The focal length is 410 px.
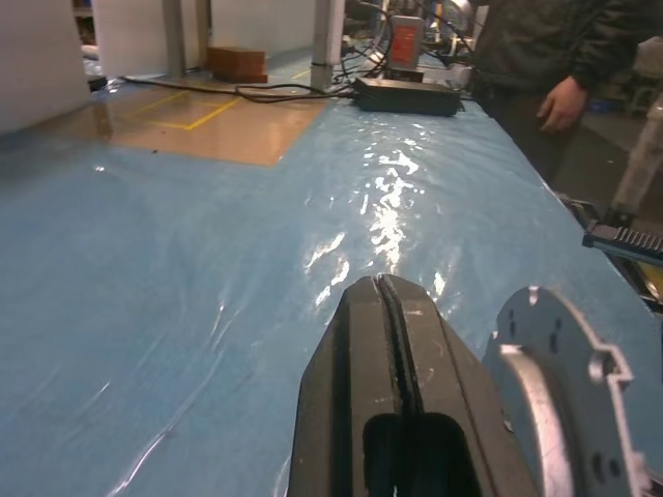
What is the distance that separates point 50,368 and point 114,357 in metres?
0.031

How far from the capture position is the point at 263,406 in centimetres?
20.2

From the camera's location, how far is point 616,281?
1.090 feet

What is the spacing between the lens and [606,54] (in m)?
0.857

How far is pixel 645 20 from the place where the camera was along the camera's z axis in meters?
0.825

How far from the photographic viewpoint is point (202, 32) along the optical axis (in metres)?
0.897

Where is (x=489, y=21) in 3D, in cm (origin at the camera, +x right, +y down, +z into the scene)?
(40.1, -59.6, 103.8)

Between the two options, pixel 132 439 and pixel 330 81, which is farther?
pixel 330 81

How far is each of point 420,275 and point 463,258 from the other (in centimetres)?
5.2

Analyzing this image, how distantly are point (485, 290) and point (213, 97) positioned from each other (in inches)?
26.03

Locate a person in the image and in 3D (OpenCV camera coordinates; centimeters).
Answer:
[539, 52], at (48.6, -47.4, 95.4)

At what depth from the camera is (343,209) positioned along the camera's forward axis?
39.8 cm

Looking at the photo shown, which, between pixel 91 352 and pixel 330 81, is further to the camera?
pixel 330 81

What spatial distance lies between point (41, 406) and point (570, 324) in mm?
227

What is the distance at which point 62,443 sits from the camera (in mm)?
178

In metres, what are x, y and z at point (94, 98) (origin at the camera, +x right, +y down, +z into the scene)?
(-0.426, -0.272, 0.711)

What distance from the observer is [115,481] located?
6.52 inches

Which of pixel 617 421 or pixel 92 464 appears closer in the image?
pixel 617 421
